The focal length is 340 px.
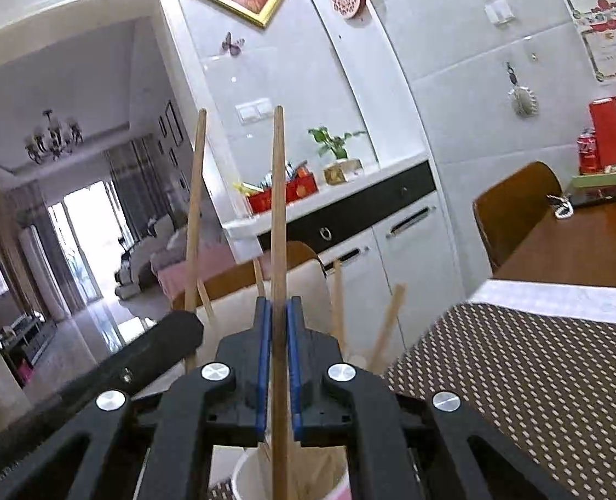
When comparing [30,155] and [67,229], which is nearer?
[30,155]

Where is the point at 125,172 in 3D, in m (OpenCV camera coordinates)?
(-2.909, -1.216, 4.783)

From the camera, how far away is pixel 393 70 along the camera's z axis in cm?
132.8

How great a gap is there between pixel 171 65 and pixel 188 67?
0.172m

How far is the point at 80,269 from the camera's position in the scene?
450.5cm

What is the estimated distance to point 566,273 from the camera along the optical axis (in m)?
0.419

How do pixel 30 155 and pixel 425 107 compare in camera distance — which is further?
pixel 30 155

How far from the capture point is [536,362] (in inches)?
11.85

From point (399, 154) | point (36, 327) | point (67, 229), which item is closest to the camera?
point (399, 154)

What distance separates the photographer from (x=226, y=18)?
1248mm

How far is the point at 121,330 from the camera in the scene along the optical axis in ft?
10.961

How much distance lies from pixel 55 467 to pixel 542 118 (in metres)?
1.317

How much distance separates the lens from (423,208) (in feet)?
4.571

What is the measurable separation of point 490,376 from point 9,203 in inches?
238.27

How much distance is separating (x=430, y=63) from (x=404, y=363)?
4.096ft

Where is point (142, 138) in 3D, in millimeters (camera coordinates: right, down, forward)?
(-2650, -1772, 4781)

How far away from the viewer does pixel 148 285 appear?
439.8cm

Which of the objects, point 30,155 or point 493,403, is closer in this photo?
point 493,403

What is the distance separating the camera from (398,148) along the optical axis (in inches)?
59.54

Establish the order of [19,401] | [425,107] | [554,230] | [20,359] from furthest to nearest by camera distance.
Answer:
[20,359]
[19,401]
[425,107]
[554,230]

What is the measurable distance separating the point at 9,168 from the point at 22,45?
12.601 feet

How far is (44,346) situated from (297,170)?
432.8cm

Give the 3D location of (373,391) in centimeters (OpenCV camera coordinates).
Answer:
(1.5, 3.3, 7.3)
